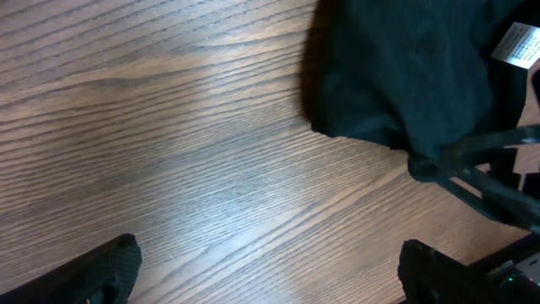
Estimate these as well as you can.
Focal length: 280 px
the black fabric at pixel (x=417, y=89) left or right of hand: right
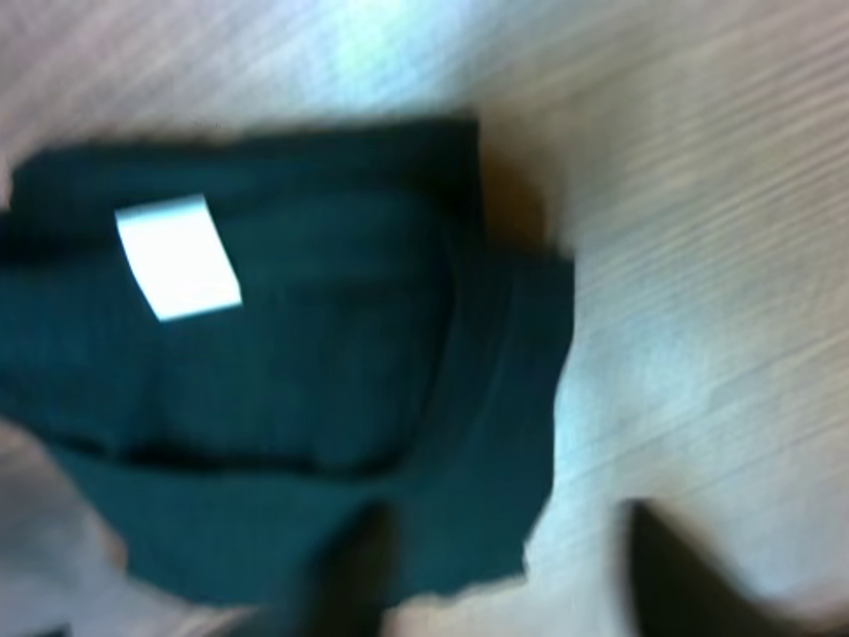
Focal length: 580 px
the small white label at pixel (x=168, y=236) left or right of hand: left
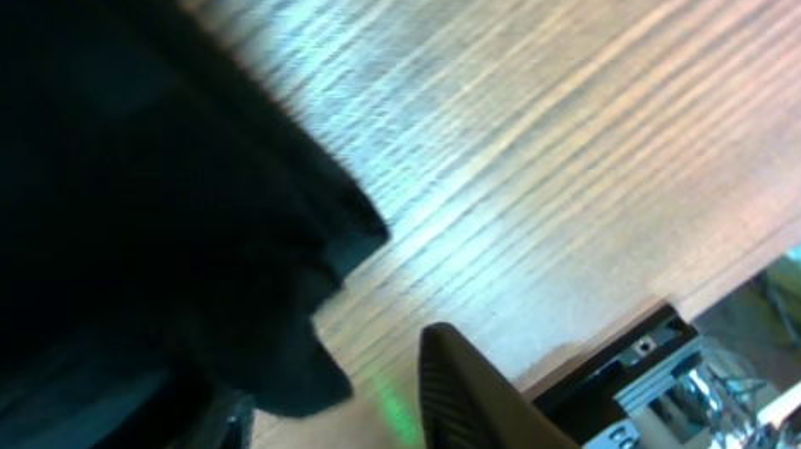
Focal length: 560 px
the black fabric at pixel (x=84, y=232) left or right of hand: left
